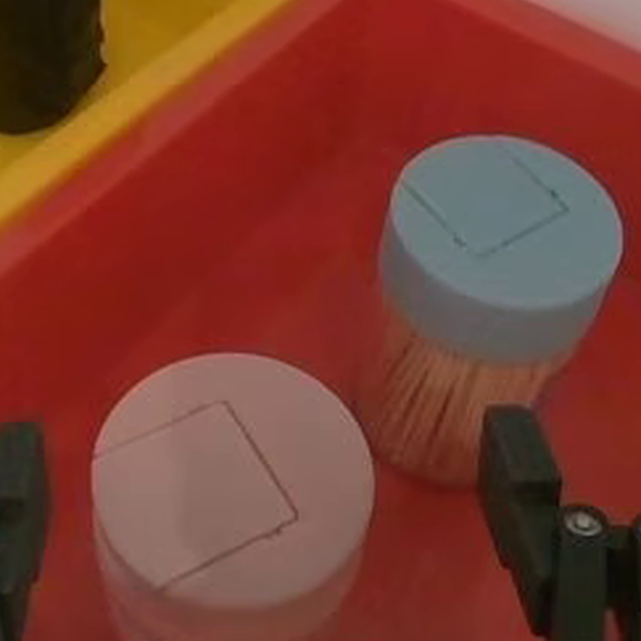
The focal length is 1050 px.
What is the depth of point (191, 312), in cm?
30.5
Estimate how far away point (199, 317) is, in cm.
30.4
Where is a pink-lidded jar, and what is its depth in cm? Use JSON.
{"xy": [230, 499], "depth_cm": 17.8}
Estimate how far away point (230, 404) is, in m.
0.190
